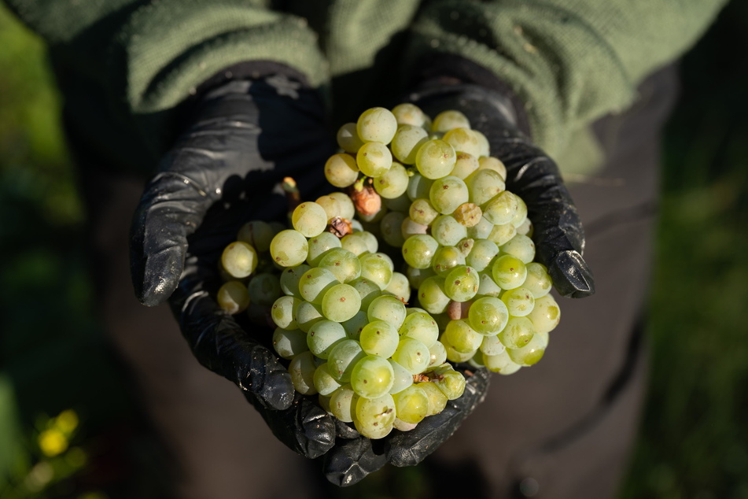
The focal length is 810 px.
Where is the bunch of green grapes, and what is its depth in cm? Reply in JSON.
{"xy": [452, 231], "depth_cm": 33.0}
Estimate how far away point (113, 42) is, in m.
0.41
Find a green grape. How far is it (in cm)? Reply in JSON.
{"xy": [375, 415], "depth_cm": 30.0}
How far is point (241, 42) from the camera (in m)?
0.40
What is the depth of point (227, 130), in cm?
38.3
